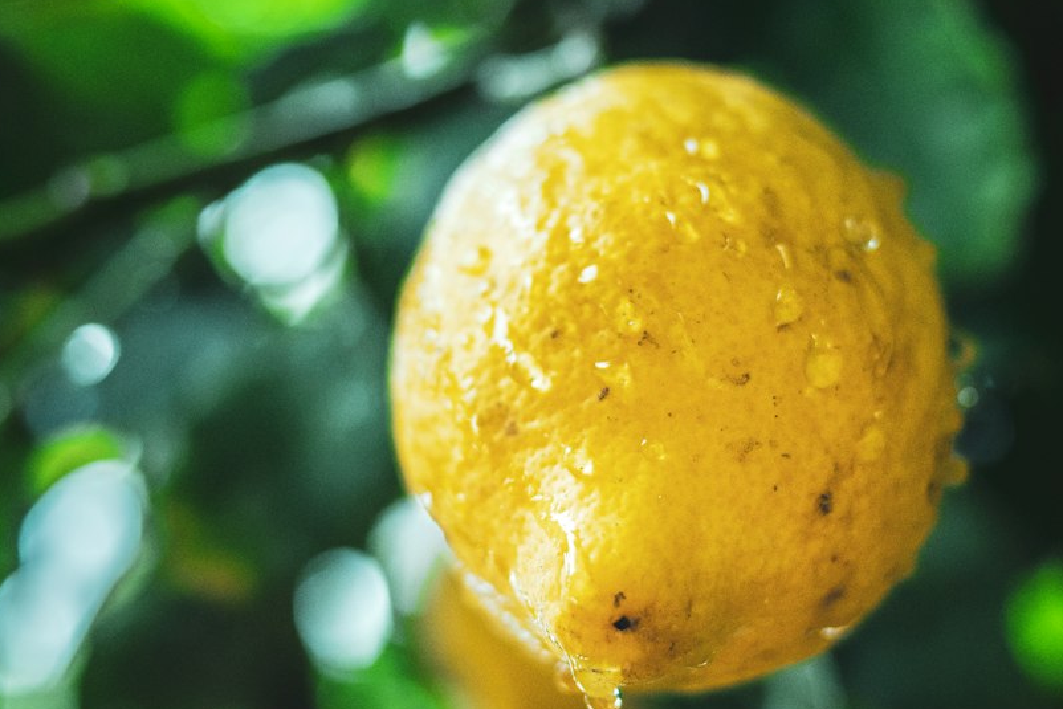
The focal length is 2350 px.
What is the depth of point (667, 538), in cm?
24.8
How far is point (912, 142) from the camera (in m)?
0.325
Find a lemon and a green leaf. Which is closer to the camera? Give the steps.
Lemon: pixel (672, 381), depth ≈ 25.2 cm
Green leaf: pixel (912, 27), depth ≈ 32.5 cm
Compare the depths: 25.2 < 32.5
Answer: lemon
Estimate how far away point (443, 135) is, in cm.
36.7
